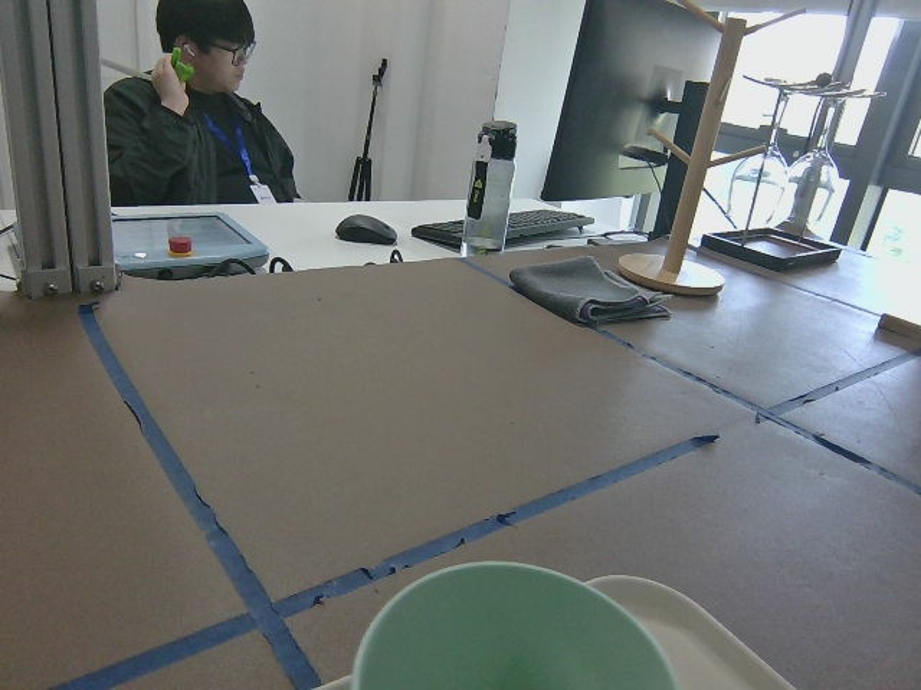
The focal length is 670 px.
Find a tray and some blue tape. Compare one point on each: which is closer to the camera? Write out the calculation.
Tray: pixel (769, 247), depth ~ 102.5 cm
Blue tape: pixel (251, 590), depth ~ 28.2 cm
Compare the depths: 28.2 < 102.5
Closer to the camera: blue tape
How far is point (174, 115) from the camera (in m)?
1.489
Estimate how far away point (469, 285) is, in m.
0.707
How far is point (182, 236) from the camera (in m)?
0.973
